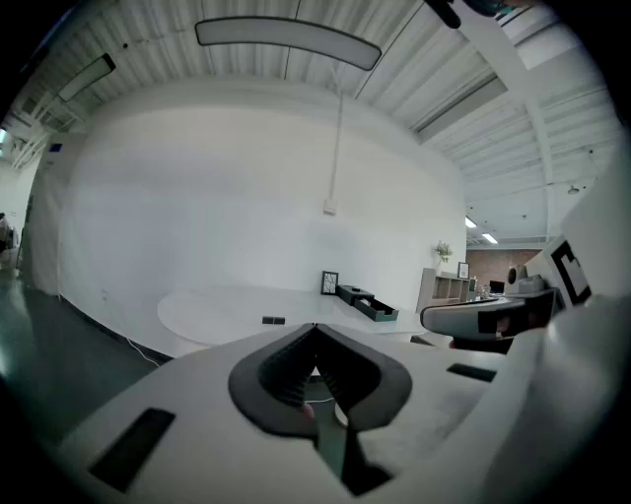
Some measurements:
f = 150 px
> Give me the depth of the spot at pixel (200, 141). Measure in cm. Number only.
74.6
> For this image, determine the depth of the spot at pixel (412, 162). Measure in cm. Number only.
122.3
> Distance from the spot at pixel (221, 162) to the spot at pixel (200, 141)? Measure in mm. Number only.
275
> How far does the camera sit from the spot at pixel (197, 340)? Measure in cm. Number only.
26.3
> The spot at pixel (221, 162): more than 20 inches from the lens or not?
yes
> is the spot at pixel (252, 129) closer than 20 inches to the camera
no
